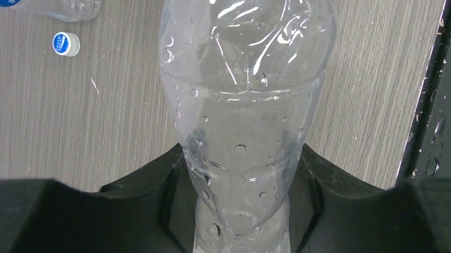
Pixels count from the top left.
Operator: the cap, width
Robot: Around 1.3 inches across.
